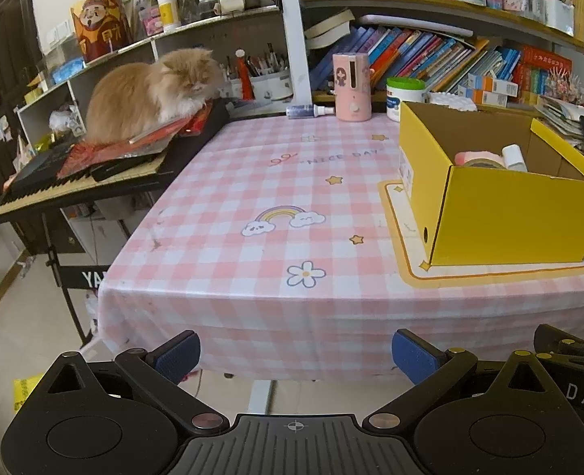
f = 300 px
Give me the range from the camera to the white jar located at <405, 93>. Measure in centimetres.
Approximately 59.5 centimetres

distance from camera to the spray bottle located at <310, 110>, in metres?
Approximately 0.706 metres

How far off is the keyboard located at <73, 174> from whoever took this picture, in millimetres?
Approximately 649 millimetres

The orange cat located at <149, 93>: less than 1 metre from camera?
Yes

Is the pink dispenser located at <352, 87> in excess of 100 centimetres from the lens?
No

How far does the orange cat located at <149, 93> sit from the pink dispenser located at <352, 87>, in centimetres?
Approximately 47.9 centimetres

